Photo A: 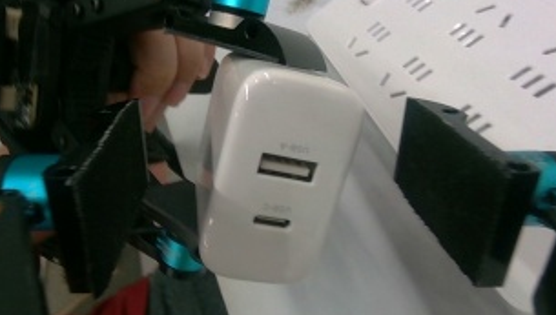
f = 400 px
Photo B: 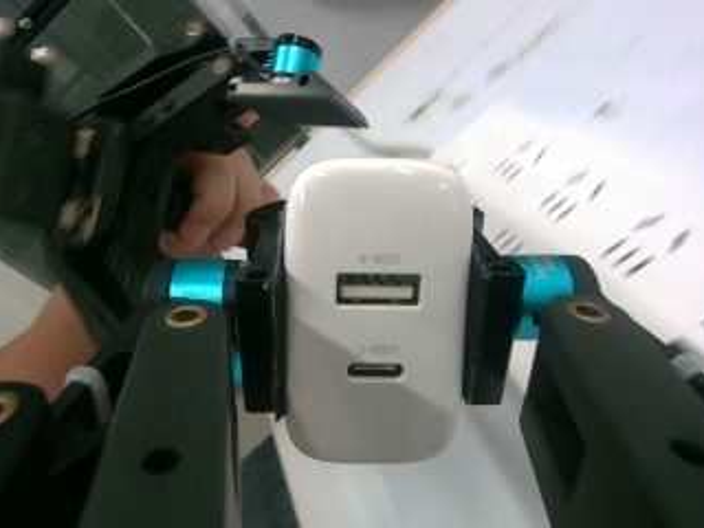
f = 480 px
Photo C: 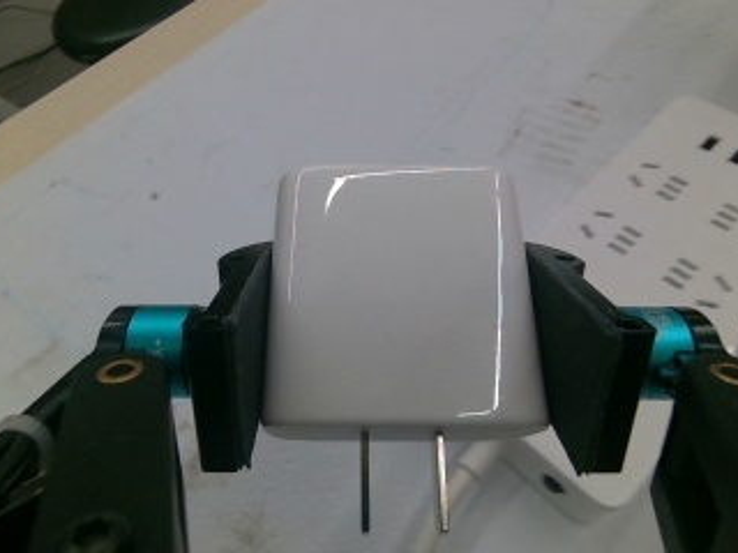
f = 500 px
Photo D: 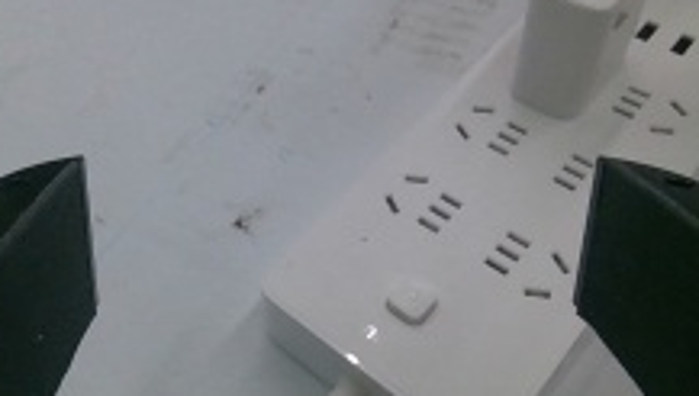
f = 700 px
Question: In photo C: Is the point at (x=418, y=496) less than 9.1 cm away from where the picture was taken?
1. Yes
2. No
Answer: 2. No

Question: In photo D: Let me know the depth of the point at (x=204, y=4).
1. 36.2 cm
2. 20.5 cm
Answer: 1. 36.2 cm

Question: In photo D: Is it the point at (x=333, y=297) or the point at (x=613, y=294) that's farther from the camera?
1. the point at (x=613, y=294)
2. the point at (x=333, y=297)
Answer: 2. the point at (x=333, y=297)

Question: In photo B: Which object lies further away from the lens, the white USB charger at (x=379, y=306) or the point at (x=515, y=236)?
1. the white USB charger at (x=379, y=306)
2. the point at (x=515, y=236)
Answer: 2. the point at (x=515, y=236)

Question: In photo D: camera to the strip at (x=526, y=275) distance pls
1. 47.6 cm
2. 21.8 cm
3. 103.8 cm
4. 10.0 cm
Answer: 2. 21.8 cm

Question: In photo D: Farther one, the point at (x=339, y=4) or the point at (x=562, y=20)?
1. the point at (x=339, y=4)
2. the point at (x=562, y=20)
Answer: 1. the point at (x=339, y=4)

